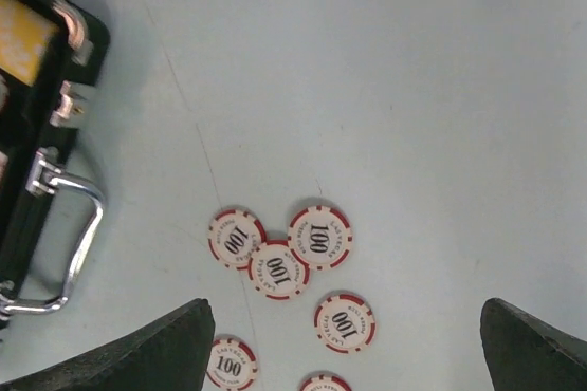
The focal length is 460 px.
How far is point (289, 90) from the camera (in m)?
0.270
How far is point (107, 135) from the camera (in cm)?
30.0
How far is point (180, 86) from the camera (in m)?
0.283
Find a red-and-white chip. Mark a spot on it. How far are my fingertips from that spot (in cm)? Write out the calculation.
Where the fingertips would meet: at (344, 309), depth ~ 14.9 cm
Red-and-white chip: at (318, 235), depth ~ 28.4 cm
Forward = object depth - fingertip depth = 28.4 - 14.9 = 13.5 cm
Right of the fingertips ~ -1.6 cm
Down from the fingertips ~ -3.0 cm
Total distance = sqrt(forward**2 + right**2 + down**2) = sqrt(13.5**2 + (-1.6)**2 + (-3.0)**2) = 13.9 cm
